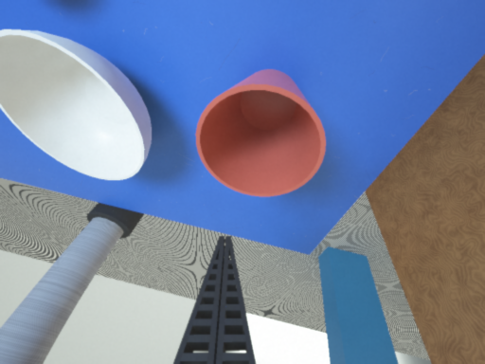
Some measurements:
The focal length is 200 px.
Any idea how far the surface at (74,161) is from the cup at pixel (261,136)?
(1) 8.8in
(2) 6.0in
(1)
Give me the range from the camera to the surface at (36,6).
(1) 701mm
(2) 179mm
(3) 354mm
(2)
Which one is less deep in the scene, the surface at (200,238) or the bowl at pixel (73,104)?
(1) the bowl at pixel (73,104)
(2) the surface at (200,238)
(1)
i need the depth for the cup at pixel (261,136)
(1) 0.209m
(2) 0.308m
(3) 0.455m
(1)
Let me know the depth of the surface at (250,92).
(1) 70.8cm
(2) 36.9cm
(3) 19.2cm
(3)
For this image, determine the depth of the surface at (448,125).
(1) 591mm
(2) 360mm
(2)
